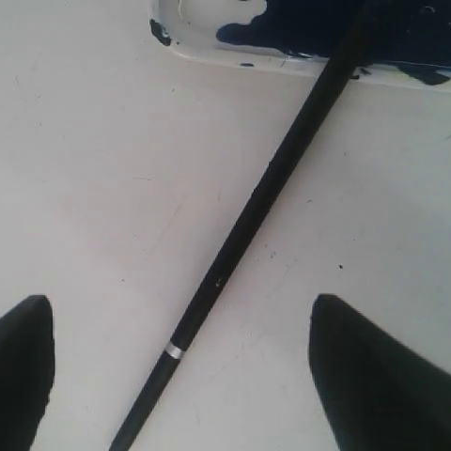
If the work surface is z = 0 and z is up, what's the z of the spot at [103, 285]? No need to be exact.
0 cm
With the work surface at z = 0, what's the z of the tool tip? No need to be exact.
11 cm
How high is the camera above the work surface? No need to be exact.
24 cm
